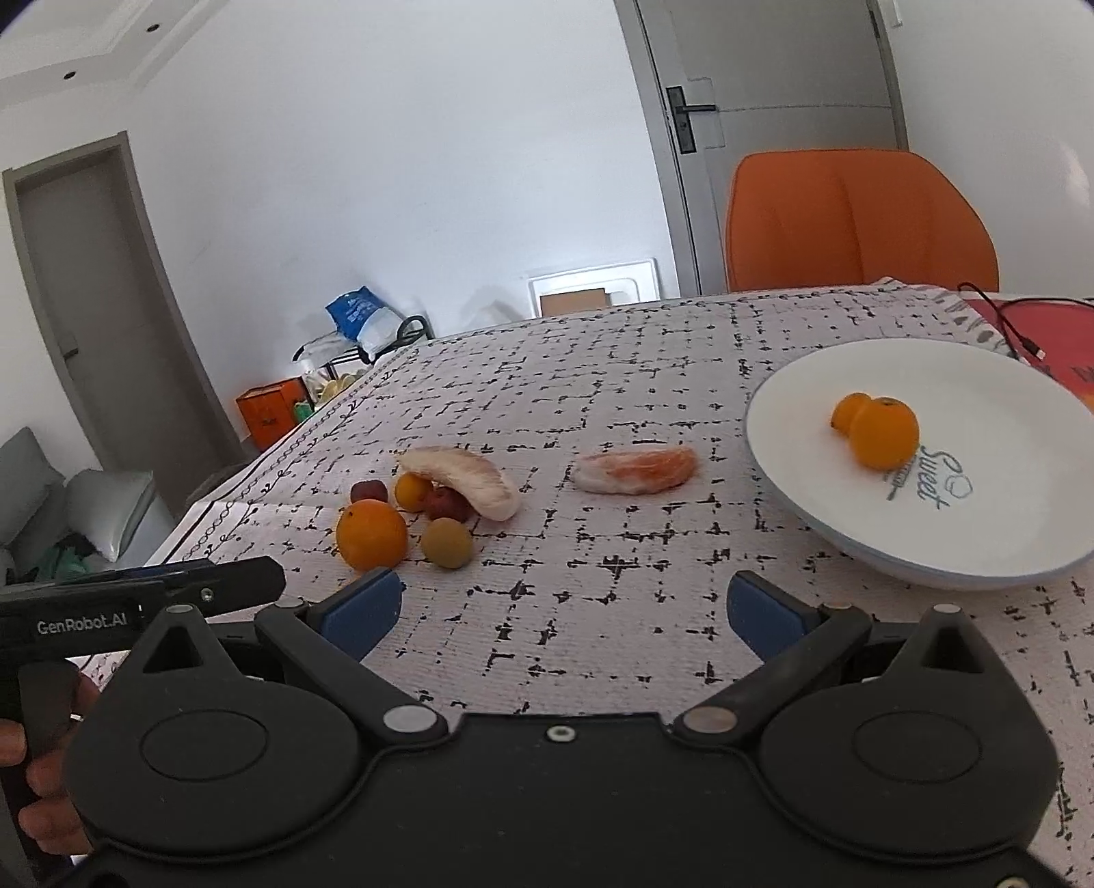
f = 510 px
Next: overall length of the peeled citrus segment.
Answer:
about 7.0 cm
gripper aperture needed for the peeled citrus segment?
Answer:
about 2.6 cm
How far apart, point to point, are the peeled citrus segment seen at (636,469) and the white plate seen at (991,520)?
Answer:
about 18.5 cm
